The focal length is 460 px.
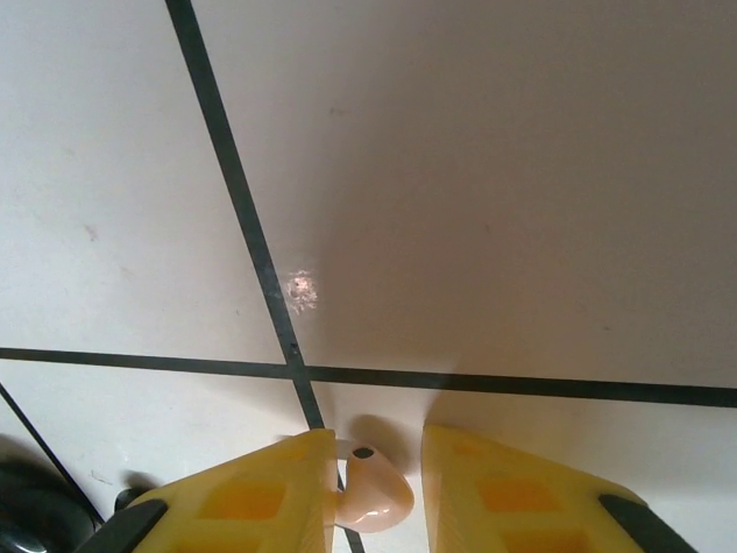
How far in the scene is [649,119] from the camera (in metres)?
0.053

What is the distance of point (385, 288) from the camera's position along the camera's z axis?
0.075 meters

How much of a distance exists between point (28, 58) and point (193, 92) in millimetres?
29

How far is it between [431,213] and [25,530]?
0.162 metres

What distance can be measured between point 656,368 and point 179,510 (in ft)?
0.235

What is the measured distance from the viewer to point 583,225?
0.200ft

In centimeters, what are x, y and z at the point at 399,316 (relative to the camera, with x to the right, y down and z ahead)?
(0.5, 0.7, 7.7)

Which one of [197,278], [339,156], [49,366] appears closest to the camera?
[339,156]

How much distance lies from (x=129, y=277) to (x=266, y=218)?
0.119ft

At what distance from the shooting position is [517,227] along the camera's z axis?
64 mm

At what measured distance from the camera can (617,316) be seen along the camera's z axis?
6.6cm

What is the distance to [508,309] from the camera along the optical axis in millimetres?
71

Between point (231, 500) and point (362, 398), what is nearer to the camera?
point (231, 500)

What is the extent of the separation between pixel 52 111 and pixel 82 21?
0.017 metres

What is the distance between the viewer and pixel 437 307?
7.4 centimetres

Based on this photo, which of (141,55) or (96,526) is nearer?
(141,55)

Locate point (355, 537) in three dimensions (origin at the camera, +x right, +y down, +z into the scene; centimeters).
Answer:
(-0.3, 6.7, 11.7)

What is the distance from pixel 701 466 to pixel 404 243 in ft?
0.205

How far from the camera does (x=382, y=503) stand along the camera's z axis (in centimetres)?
9.1

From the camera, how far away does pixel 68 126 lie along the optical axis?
7.6 centimetres

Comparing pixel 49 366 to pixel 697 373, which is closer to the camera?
pixel 697 373

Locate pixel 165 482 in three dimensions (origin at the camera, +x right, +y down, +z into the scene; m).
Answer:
(-0.059, 0.060, 0.132)

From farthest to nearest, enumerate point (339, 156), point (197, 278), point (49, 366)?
point (49, 366) > point (197, 278) > point (339, 156)
